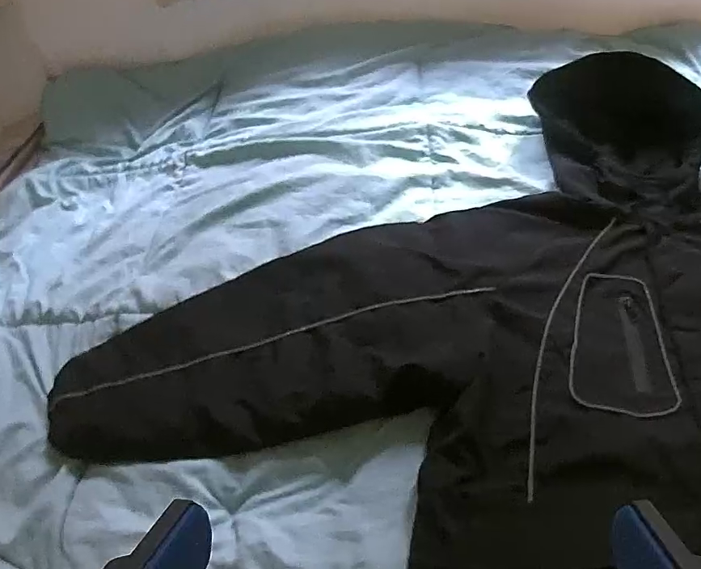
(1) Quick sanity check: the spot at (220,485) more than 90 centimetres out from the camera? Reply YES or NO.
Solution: NO
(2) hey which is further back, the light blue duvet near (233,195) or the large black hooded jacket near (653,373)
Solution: the light blue duvet
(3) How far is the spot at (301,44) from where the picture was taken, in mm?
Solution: 838 millimetres
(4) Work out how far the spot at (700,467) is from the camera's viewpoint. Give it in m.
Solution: 0.306 metres
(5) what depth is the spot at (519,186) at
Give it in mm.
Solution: 571 millimetres
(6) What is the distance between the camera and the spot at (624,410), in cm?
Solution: 35.6 centimetres
